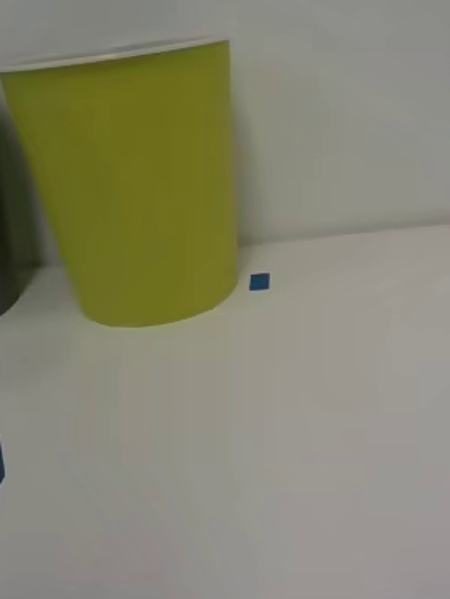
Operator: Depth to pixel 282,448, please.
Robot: about 39.0 cm
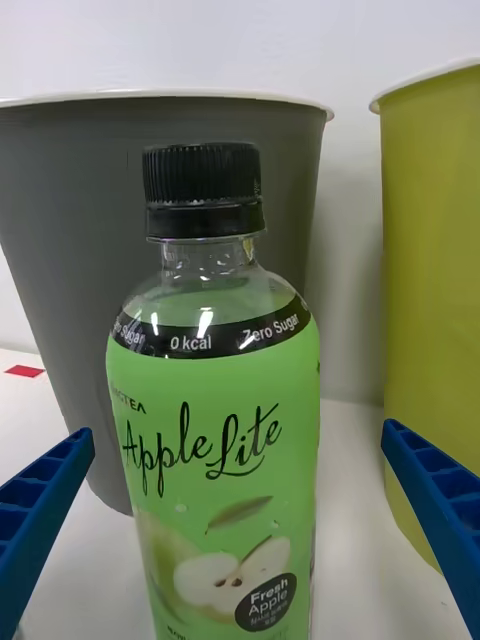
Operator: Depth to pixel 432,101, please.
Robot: about 13.5 cm
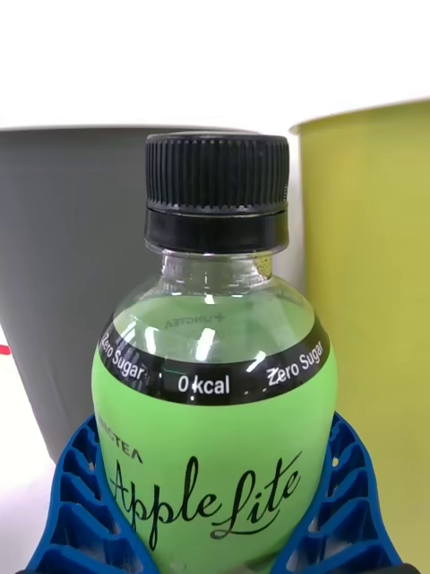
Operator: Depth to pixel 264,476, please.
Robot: about 7.7 cm
